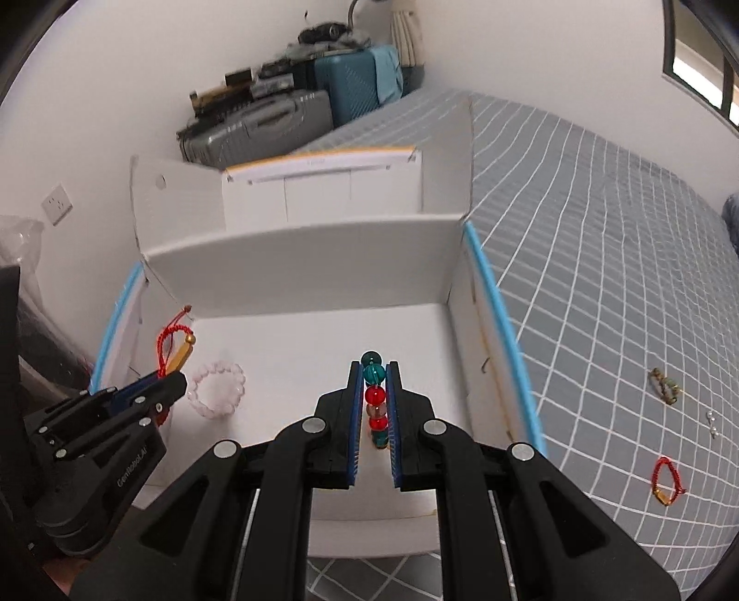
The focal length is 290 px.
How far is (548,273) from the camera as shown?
355 millimetres

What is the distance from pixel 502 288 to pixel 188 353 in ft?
1.122

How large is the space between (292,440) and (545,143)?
945mm

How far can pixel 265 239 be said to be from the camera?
23.3 centimetres

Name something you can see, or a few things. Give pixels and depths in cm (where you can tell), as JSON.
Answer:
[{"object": "red cord bracelet", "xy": [665, 481]}, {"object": "multicolour bead bracelet", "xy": [374, 398]}, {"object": "grey checked bed", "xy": [601, 231], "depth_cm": 42.8}, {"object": "pink bead bracelet", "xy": [217, 391]}, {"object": "brown-green bracelet", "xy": [665, 386]}, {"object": "box", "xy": [296, 259], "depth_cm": 25.5}]

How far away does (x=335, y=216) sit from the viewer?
0.439m

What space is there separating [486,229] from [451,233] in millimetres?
218

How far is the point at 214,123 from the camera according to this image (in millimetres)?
570

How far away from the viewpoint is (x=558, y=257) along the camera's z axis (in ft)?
1.238

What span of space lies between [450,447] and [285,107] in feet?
2.840

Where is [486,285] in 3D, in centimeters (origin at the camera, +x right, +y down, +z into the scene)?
(7.7, -1.1, 19.0)

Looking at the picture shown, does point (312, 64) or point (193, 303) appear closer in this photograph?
point (193, 303)

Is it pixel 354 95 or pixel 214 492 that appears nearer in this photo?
pixel 214 492

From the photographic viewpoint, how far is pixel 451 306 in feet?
0.987

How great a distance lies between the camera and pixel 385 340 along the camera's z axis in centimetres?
29.6

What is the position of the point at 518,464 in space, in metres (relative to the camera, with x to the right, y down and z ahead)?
(0.035, 0.040, 0.056)

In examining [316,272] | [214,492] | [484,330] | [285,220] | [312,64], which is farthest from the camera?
[312,64]

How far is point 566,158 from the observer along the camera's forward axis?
24.20 inches
